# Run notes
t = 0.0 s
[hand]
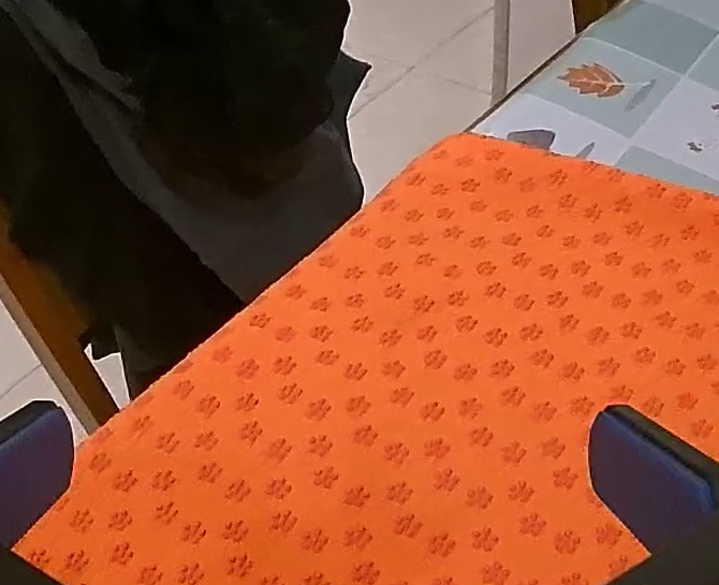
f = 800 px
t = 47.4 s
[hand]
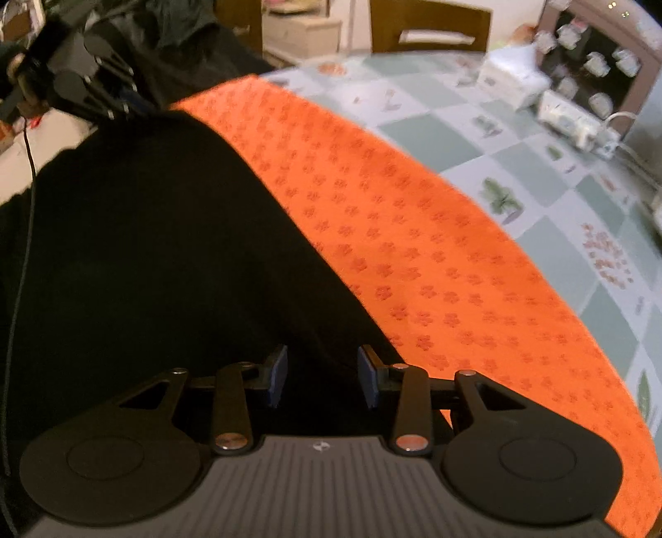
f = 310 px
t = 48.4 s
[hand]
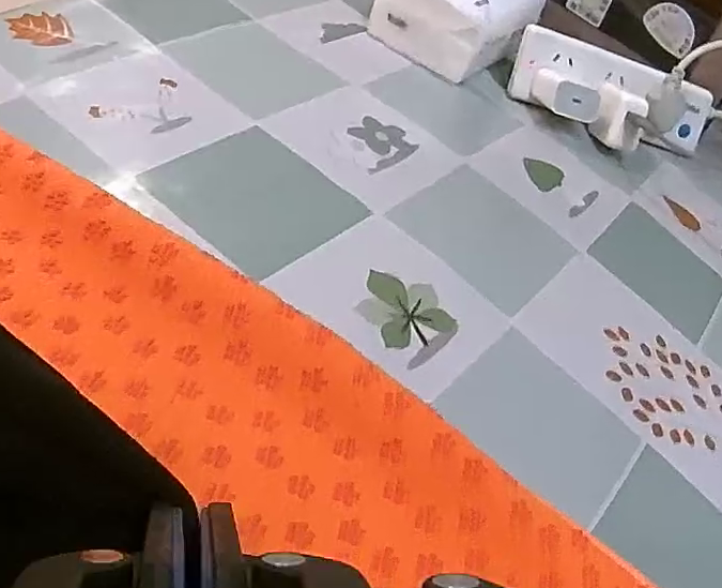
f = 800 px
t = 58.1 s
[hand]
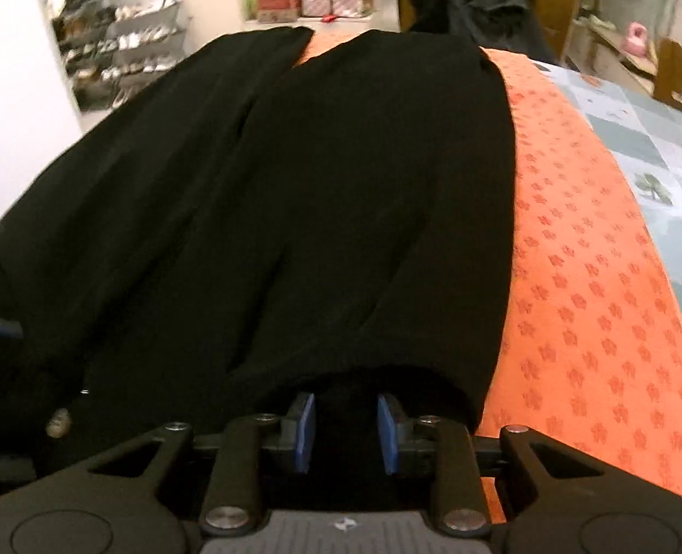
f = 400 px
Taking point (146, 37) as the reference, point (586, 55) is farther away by 74.2 centimetres.
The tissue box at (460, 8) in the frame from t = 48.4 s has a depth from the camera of 57.7 centimetres.
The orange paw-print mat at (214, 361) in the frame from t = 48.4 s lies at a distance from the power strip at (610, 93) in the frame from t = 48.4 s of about 41.0 centimetres.
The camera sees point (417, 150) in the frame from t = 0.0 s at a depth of 183.3 centimetres.
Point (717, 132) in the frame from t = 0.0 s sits 52.9 centimetres from the camera.
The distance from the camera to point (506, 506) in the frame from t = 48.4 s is 33.2 centimetres.
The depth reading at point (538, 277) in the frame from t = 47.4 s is 21.7 centimetres.
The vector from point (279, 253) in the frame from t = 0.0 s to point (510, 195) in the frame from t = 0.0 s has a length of 25.3 centimetres.
